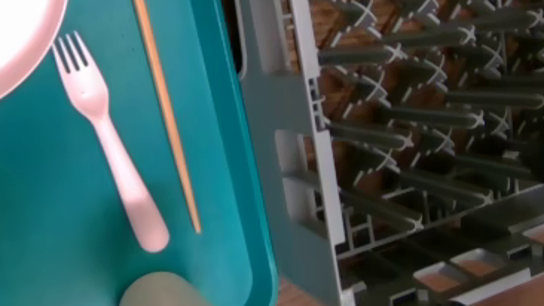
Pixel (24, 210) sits 29.8 cm from the camera.
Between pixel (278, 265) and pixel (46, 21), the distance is 22.9 cm.
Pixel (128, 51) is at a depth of 31.0 cm.
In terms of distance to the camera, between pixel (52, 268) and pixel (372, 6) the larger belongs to pixel (372, 6).
